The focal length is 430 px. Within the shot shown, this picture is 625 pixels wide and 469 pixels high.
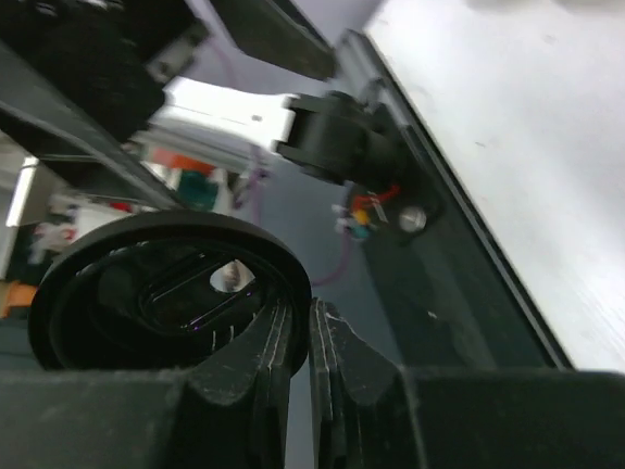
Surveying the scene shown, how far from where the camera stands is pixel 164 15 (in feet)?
0.633

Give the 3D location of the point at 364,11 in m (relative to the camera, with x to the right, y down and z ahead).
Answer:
(0.080, -0.341, 0.653)

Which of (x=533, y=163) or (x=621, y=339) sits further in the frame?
(x=533, y=163)

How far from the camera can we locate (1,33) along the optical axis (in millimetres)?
157

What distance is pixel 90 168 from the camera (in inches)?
7.05

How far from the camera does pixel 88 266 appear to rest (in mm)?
119

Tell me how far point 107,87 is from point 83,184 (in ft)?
0.140

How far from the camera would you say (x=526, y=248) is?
0.372 metres

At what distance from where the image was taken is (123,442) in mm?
33

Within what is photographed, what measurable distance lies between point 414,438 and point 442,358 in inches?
16.19

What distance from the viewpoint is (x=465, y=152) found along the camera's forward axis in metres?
0.453

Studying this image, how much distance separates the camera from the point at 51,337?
0.424 ft

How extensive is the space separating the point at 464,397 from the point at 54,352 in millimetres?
137

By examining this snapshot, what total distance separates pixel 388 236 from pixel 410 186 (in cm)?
6.5

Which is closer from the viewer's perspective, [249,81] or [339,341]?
[339,341]

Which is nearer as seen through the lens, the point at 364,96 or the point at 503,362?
the point at 503,362

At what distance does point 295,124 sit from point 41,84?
324 mm

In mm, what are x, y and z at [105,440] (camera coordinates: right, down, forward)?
(-16, 16, 33)

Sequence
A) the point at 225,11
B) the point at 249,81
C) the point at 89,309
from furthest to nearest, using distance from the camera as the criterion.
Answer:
the point at 249,81
the point at 225,11
the point at 89,309

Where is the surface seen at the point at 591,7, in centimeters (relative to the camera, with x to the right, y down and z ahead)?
(24.3, -19.8, 37.4)

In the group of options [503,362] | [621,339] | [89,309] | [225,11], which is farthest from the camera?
[503,362]

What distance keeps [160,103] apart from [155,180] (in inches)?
2.80

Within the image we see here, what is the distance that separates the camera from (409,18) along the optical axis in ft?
1.953
